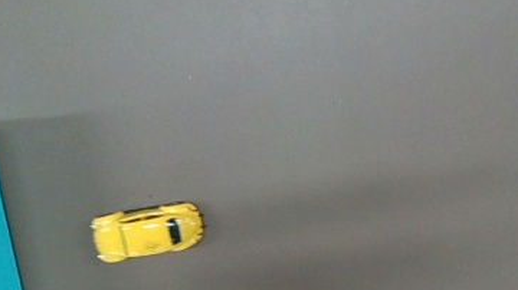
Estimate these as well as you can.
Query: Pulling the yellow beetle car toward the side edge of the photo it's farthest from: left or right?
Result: Right
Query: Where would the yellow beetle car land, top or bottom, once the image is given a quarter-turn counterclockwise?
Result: Bottom
